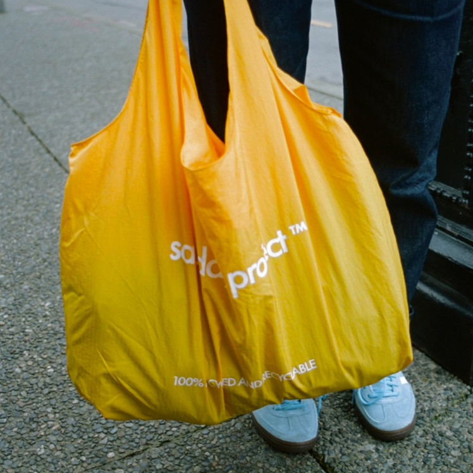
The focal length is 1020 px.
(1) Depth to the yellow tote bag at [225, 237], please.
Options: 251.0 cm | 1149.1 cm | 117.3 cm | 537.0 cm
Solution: 117.3 cm
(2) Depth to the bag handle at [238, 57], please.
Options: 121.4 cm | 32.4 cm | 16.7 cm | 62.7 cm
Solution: 121.4 cm
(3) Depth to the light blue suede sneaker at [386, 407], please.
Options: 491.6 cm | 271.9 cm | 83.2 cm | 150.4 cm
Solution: 150.4 cm
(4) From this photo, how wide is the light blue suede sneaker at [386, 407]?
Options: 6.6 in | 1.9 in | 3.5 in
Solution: 3.5 in
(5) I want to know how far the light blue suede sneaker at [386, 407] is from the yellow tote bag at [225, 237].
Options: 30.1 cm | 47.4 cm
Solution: 47.4 cm
